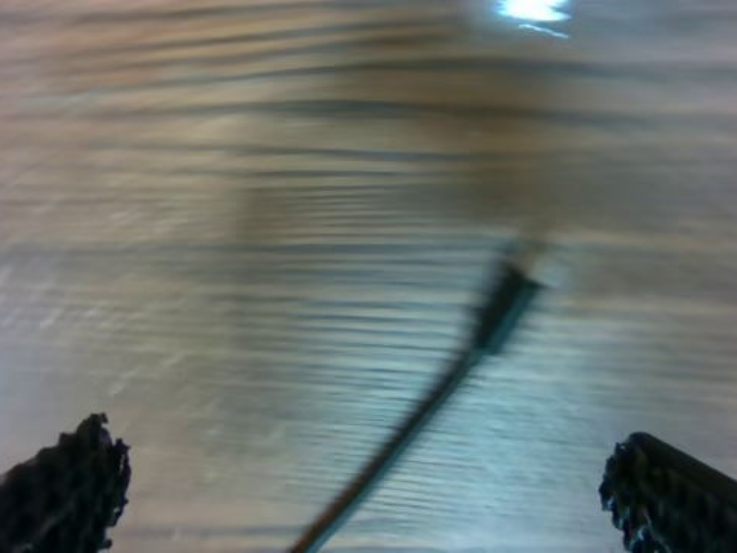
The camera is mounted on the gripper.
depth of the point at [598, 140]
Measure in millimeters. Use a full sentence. Relative to the camera, the point at [598, 140] sits at a depth of 105 millimeters.
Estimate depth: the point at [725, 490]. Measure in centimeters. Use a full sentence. In camera coordinates, the point at [725, 490] has a depth of 7 centimeters.
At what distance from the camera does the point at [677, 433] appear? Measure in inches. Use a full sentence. The estimated depth of the point at [677, 433] from the camera is 5 inches.
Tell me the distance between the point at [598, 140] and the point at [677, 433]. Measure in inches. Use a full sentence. Between the point at [598, 140] and the point at [677, 433], the distance is 3 inches.
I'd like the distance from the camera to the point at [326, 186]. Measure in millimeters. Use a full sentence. The point at [326, 186] lies at roughly 121 millimeters from the camera.
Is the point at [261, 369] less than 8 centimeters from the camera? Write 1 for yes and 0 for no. 0
